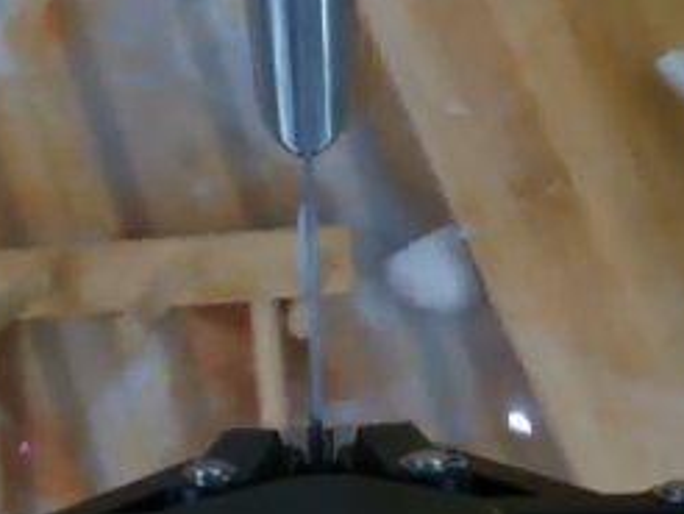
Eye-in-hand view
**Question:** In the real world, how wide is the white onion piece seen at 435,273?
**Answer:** Approximately 2.5 centimetres.

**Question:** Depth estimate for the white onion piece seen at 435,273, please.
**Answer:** Approximately 40.5 centimetres.

